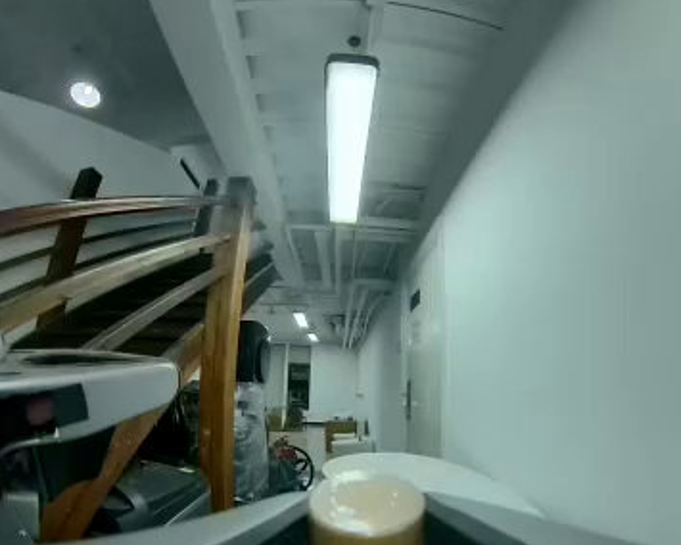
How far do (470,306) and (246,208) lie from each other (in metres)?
1.157

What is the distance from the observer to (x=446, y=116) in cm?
131.3

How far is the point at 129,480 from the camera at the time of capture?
0.646 meters

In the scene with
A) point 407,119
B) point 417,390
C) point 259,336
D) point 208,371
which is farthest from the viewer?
point 259,336

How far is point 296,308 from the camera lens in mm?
3574

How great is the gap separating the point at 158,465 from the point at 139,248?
6.573 ft

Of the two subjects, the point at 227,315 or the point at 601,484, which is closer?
the point at 601,484

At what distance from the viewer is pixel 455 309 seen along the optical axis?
1200 mm

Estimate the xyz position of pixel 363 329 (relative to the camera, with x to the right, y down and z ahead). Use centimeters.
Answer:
(31.2, 76.7, 391.9)

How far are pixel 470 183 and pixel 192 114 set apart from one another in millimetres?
3424

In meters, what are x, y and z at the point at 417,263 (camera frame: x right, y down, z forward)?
(0.497, -0.067, 1.882)

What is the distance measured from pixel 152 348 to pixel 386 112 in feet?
4.778

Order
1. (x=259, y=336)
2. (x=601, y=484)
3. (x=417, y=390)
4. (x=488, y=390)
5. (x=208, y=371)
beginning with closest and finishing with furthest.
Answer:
(x=601, y=484)
(x=488, y=390)
(x=208, y=371)
(x=417, y=390)
(x=259, y=336)

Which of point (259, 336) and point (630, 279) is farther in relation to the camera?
point (259, 336)

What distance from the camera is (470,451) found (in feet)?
2.861

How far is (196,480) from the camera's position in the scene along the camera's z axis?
31.57 inches

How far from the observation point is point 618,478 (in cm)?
29.6

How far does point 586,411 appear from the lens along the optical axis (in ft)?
1.406

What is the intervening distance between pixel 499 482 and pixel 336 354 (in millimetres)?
3763

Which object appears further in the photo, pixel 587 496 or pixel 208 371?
pixel 208 371

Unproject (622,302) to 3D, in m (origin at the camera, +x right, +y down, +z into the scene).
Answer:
(0.522, 0.022, 0.403)

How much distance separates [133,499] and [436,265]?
1.584 m

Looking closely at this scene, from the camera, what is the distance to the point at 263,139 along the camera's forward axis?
148.5 cm
